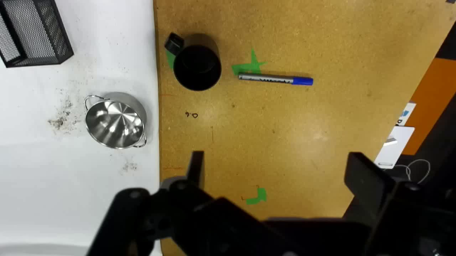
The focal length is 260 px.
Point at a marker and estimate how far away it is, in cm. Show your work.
Position in the image: (295, 80)
Opposite edges: (238, 76), (313, 82)
Size in the image = sqrt((313 - 238)^2 + (82 - 76)^2) = 75 px
Real size: about 16.8 cm
Depth = focal length * real size / size in the image = 260 * 16.8 / 75 = 58.2 cm
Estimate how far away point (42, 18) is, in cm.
45.1
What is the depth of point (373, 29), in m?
0.538
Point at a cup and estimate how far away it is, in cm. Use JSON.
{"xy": [197, 68], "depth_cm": 52.1}
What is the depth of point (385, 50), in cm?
56.3
